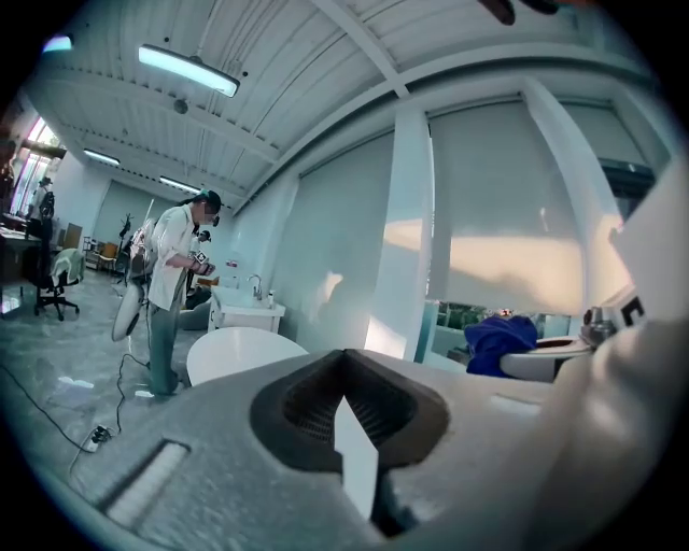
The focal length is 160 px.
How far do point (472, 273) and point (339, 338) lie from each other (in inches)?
35.27

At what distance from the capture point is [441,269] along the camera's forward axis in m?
0.76

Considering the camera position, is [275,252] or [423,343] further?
[275,252]

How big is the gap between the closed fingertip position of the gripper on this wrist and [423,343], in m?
0.99

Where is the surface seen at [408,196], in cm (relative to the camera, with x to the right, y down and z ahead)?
(34.3, -40.9, 78.7)

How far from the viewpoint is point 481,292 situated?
0.61 meters

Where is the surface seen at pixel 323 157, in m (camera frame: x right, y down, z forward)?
(-0.254, -1.406, 1.725)

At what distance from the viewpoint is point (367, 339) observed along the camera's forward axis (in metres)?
0.78

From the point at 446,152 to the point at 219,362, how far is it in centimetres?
184.6

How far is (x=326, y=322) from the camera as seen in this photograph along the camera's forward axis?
1.19 m

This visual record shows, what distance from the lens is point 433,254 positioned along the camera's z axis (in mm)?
799

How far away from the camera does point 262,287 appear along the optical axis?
1860 mm

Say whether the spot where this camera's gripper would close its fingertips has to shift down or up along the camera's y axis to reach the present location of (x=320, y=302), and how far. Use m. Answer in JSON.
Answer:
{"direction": "down", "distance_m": 0.190}

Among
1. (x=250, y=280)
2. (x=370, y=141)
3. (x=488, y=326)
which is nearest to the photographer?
(x=488, y=326)

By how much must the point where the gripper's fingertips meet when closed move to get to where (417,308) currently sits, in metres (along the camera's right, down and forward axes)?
(0.333, 0.113, 0.603)

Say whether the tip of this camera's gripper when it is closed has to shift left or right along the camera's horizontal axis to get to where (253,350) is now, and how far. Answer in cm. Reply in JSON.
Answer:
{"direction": "left", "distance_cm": 59.8}

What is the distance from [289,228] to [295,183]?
73.1 centimetres

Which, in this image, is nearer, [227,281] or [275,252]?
[275,252]

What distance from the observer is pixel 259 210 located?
97.50 inches

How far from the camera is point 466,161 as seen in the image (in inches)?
28.74

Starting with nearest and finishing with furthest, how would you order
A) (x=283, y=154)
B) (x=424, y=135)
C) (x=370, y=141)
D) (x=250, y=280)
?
(x=424, y=135) → (x=370, y=141) → (x=250, y=280) → (x=283, y=154)

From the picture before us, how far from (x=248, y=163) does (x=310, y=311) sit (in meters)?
2.74

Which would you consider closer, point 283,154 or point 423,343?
point 423,343

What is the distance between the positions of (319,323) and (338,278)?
39.4 cm

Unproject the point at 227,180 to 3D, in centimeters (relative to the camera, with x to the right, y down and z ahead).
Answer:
(-247.8, -197.2, 273.1)

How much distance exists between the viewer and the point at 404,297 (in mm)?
706

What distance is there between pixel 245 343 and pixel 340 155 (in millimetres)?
1996
